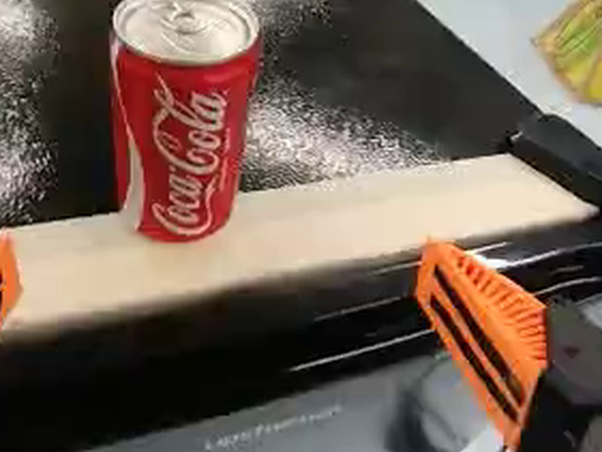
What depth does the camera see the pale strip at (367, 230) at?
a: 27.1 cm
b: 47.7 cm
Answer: a
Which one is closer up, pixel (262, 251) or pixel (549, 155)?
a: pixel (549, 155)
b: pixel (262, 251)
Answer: b
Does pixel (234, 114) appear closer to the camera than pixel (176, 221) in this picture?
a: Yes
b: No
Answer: a
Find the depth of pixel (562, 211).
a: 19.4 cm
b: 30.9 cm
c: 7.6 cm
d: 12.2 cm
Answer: b
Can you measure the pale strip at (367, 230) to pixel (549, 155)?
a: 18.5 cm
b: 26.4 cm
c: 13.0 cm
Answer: c
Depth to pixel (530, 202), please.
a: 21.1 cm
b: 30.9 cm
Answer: b
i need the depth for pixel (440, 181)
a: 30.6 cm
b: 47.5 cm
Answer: a
